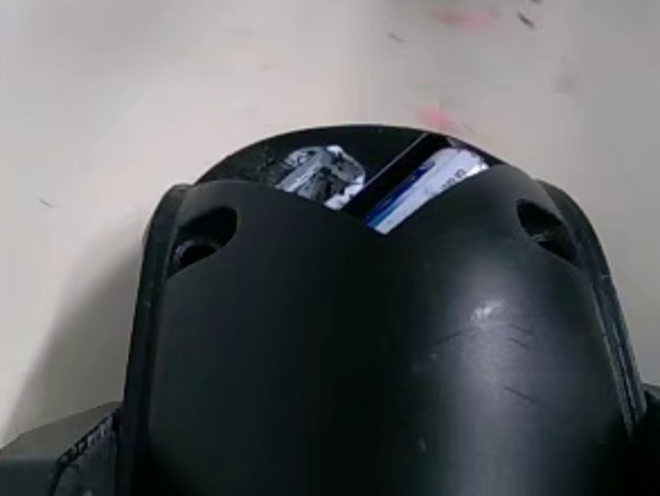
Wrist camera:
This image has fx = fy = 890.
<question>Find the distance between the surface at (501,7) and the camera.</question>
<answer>Close to 7.6 inches.</answer>
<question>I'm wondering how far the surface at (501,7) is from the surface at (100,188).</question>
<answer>About 3.8 inches.</answer>
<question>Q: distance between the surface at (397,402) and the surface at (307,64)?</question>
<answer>I get 4.1 inches.</answer>
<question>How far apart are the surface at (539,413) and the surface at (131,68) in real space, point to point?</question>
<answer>It's about 4.4 inches.</answer>
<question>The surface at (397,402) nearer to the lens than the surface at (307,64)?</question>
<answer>Yes.</answer>
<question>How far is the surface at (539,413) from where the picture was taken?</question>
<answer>The depth is 3.5 inches.</answer>
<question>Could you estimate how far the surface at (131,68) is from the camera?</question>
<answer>6.7 inches, roughly.</answer>
